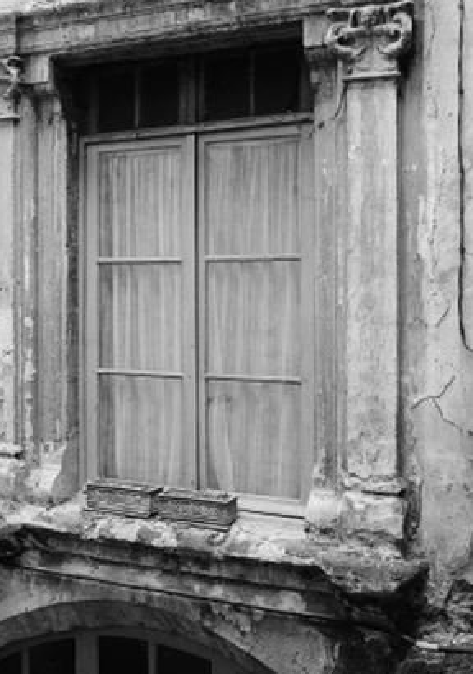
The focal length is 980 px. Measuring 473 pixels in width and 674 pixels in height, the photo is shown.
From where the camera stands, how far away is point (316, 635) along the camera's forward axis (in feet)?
13.3

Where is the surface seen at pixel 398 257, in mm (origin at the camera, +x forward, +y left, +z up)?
(3864, -642, 316)

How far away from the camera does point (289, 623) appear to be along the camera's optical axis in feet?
13.5

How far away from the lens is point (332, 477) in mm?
4118

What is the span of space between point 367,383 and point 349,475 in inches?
15.2

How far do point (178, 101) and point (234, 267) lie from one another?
32.8 inches

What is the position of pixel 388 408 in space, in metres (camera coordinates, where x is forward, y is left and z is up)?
(3.89, -0.60, -0.28)

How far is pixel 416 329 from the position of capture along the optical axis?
152 inches

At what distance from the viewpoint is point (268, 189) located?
4.35 meters

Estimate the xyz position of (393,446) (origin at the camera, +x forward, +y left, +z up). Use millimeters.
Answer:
(3887, -621, -432)

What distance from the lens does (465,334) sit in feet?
12.3

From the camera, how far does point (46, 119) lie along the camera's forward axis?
473 cm

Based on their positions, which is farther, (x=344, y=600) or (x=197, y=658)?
(x=197, y=658)

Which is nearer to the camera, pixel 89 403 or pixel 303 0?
pixel 303 0

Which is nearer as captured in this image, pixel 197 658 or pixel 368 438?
pixel 368 438

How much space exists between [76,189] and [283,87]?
1158 millimetres

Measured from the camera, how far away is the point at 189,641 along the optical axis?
4.60 metres

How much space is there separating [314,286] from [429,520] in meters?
1.08

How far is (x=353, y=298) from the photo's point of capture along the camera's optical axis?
3.94 meters

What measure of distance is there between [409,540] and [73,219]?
7.19ft

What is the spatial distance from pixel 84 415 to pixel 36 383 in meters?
0.28
